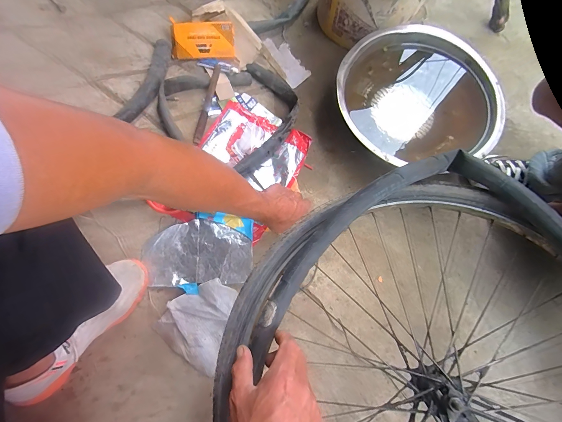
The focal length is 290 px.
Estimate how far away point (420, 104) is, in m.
0.636
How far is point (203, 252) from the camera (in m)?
0.569
